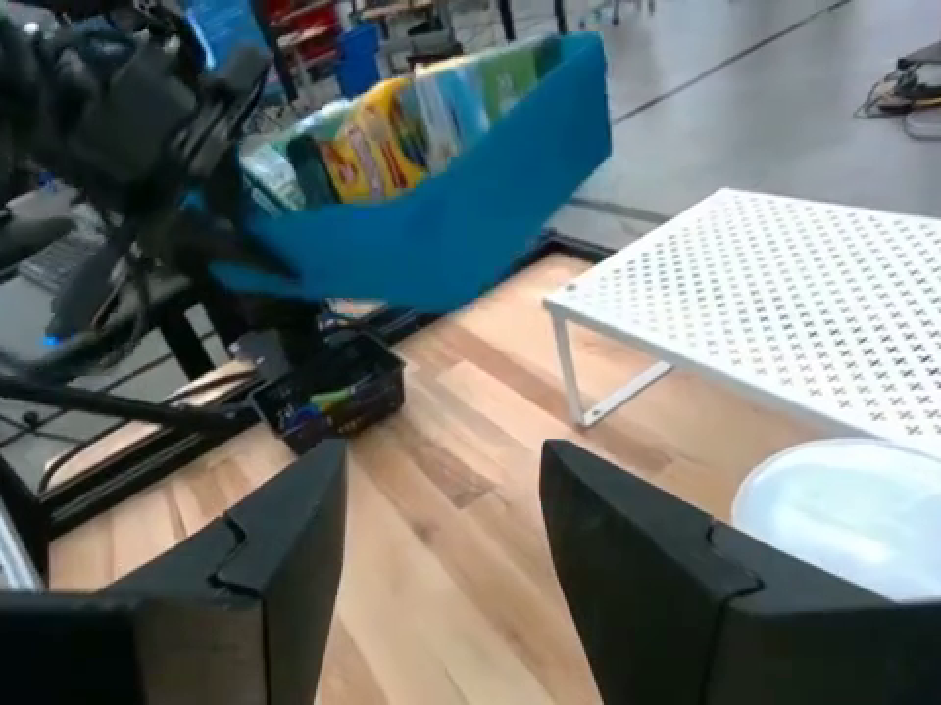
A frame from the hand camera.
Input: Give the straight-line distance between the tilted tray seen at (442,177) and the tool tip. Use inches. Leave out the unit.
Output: 8.8
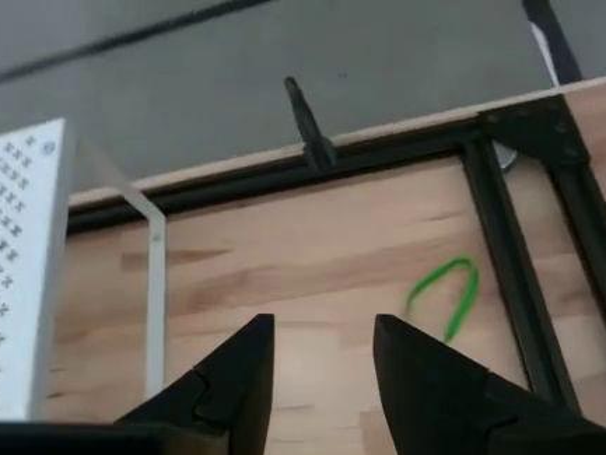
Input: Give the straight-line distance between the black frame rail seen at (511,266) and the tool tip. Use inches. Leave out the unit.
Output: 10.0
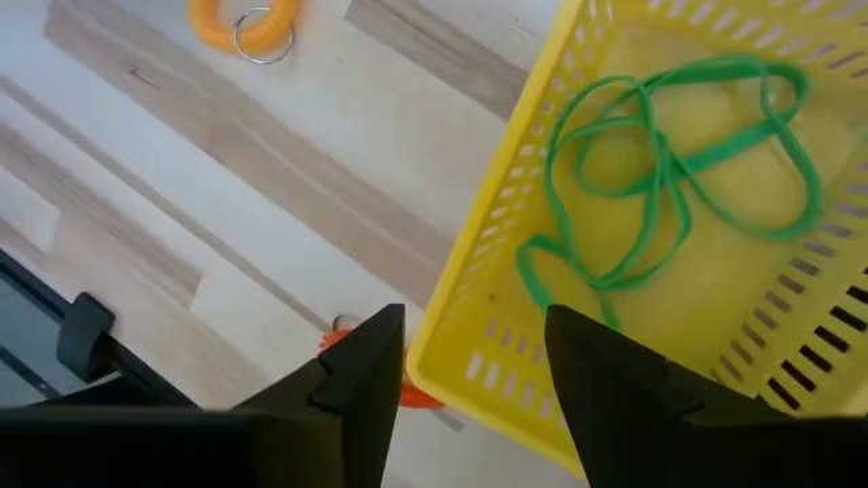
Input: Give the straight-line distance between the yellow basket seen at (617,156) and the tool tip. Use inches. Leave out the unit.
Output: 3.8
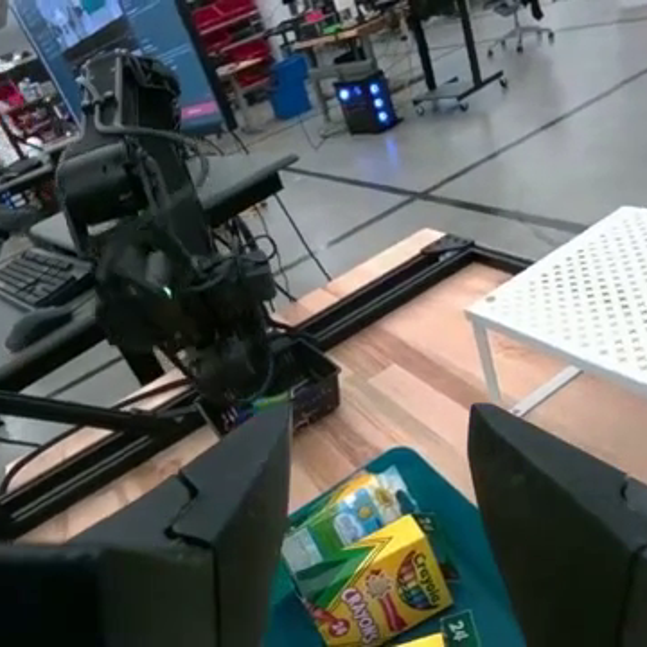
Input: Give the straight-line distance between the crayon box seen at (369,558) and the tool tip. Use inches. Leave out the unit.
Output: 13.3
